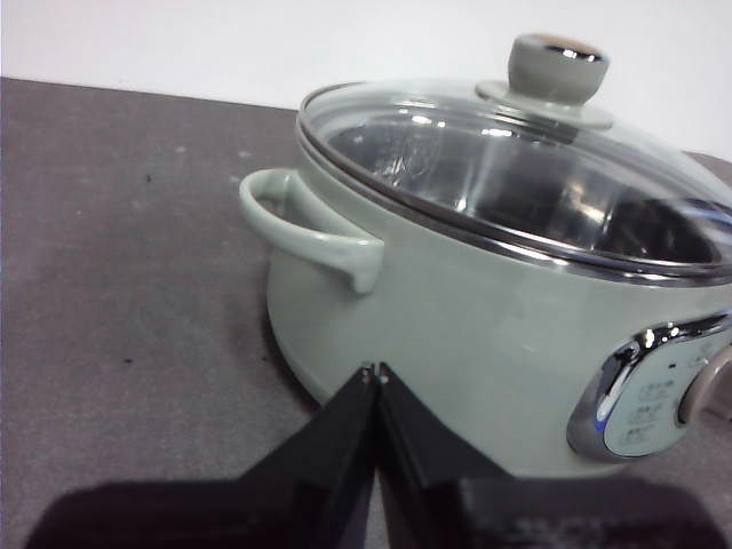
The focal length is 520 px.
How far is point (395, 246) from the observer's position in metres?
0.205

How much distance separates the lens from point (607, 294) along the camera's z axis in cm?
19.2

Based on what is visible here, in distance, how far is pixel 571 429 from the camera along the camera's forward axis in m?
0.221

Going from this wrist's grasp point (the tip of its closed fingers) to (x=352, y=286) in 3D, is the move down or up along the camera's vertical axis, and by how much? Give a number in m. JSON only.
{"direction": "up", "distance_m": 0.022}

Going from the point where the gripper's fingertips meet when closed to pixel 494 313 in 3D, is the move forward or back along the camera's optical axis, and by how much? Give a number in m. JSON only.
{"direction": "forward", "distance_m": 0.066}

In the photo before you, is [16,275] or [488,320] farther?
[16,275]

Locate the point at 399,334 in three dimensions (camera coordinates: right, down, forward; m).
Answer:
(0.011, 0.025, 0.218)

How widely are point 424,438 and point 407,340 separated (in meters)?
0.126

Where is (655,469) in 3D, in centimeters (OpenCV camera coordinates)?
(16.0, 11.1, 29.8)

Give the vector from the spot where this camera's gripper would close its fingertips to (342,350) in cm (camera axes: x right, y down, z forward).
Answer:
(-1.5, 0.8, 10.8)

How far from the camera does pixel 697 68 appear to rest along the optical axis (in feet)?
2.936

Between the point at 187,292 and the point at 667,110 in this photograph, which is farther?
the point at 667,110

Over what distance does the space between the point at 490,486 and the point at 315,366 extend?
20.7 centimetres

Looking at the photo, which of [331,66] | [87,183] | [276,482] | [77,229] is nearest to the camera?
[276,482]

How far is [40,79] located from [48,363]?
0.522 meters

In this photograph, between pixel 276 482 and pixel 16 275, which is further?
pixel 16 275

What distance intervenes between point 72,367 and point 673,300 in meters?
0.288

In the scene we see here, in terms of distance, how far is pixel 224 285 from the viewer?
14.27 inches

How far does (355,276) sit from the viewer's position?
0.211m

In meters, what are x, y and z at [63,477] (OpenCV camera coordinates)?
(-0.136, 0.089, 0.229)

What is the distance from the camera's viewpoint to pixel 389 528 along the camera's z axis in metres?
0.106

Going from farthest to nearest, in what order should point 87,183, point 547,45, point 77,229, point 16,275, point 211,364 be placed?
1. point 87,183
2. point 77,229
3. point 16,275
4. point 211,364
5. point 547,45

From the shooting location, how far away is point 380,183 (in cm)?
20.4

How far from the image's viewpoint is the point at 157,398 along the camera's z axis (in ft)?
0.893

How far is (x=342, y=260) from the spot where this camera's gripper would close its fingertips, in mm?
81

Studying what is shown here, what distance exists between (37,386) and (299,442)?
236 millimetres

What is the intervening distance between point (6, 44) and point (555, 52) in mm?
658
